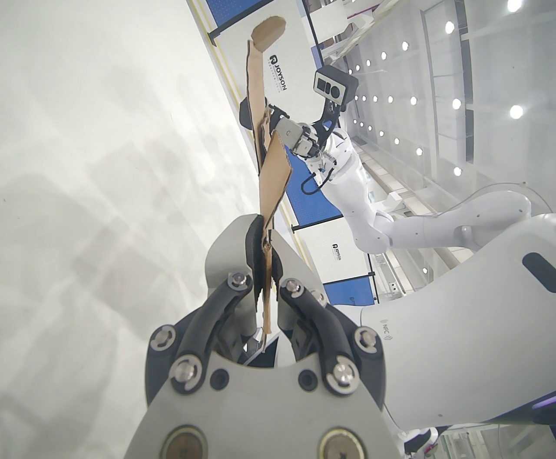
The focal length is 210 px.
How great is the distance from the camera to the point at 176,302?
0.807 ft

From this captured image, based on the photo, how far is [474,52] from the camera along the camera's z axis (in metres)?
3.221

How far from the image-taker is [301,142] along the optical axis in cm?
34.9

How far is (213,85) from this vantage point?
20.54 inches

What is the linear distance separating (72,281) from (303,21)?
3134 mm

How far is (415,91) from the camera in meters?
4.945

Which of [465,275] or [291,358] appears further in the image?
[291,358]

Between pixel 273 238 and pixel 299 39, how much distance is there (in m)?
2.981

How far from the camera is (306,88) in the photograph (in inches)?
95.93

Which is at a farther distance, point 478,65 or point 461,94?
point 461,94

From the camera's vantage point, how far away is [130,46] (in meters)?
0.263

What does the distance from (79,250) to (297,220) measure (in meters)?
3.445

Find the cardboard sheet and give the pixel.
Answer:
[274, 174]

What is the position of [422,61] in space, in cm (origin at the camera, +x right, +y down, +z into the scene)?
(360.7, -393.3, 438.4)

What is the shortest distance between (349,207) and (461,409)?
400 mm

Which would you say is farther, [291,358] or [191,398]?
[291,358]

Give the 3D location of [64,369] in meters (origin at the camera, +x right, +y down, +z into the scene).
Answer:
(-0.139, 0.095, 0.131)

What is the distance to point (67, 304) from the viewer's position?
14.4cm
